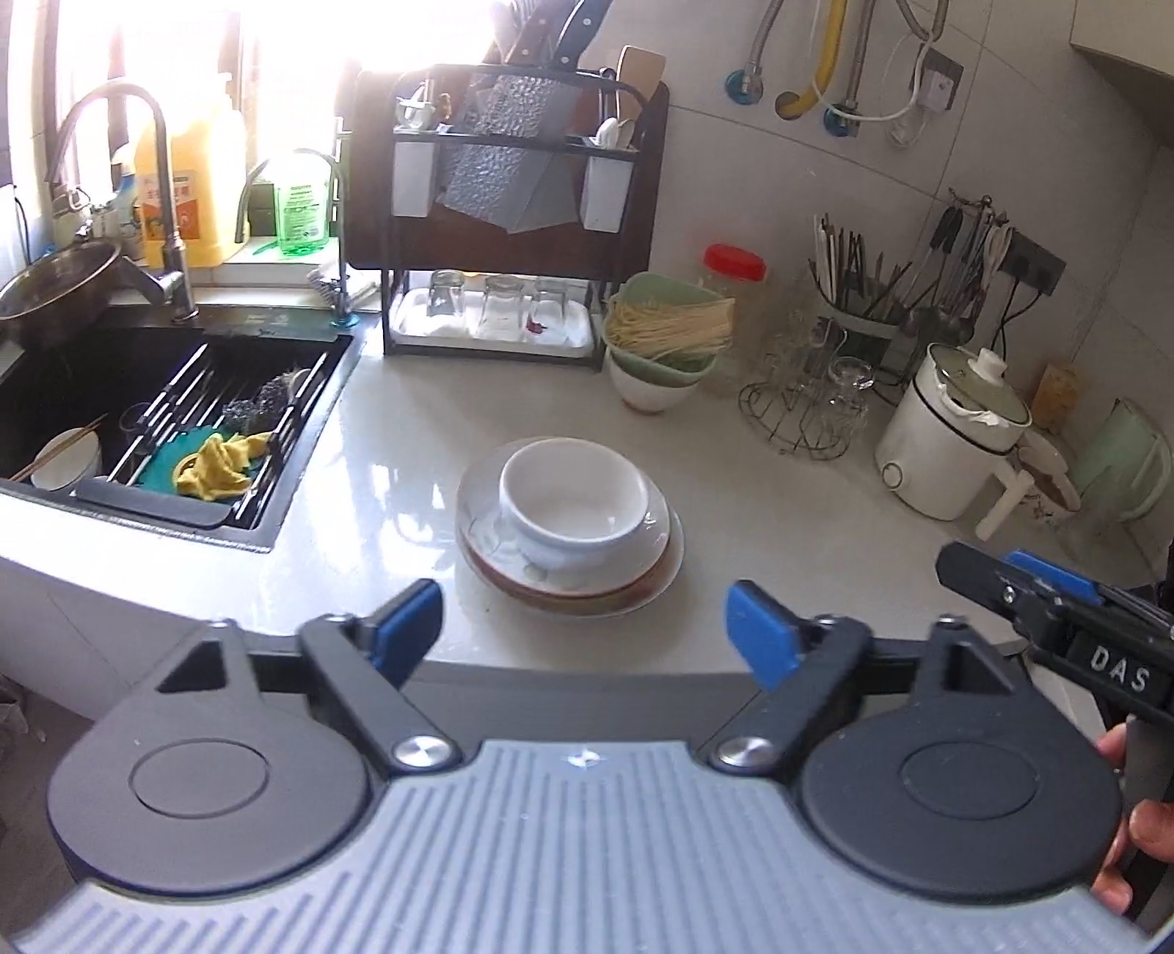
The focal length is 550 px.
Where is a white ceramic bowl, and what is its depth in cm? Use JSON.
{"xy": [572, 498], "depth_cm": 49.7}
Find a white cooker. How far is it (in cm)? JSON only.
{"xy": [960, 419], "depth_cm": 55.1}
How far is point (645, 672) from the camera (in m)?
0.421
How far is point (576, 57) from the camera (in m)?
0.465
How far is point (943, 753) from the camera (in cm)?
5.1
